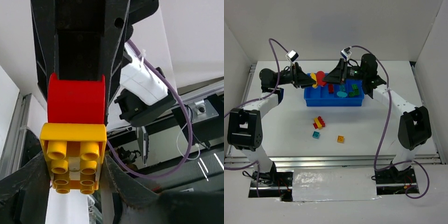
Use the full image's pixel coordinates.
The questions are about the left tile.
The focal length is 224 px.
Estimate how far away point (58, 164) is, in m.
0.119
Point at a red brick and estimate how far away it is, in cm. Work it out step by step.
Location: (76, 99)
Endpoints: (48, 98), (104, 100)
Span in pixels = √((104 − 48)² + (100 − 98)²) = 56 px
Physical span ≈ 3.1 cm
Depth = focal length × physical span / span in pixels = 224 × 3.1 / 56 = 12.4 cm
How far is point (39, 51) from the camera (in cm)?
18.6
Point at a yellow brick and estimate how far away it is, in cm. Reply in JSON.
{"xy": [74, 157], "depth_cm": 11.8}
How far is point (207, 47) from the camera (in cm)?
79.2
